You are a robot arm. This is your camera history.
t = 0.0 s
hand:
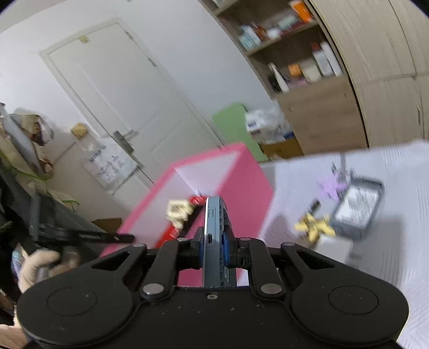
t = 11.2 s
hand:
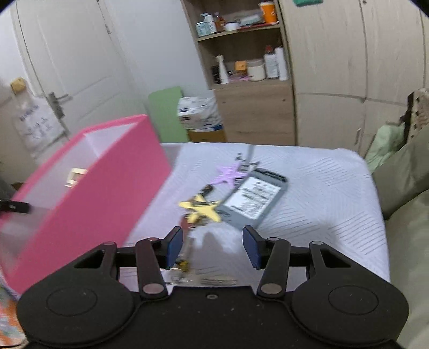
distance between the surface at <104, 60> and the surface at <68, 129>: 0.675m
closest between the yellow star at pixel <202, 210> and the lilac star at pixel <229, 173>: the yellow star
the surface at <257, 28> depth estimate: 0.780m
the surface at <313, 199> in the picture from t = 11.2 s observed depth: 0.224m
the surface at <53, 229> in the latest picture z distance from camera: 0.154m
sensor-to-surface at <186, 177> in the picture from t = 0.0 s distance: 0.439m
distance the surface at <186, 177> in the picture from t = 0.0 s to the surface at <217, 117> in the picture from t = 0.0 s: 1.470m
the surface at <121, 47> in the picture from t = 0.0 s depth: 1.344m
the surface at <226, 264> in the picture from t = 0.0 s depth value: 0.095m
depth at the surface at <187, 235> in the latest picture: 0.231m
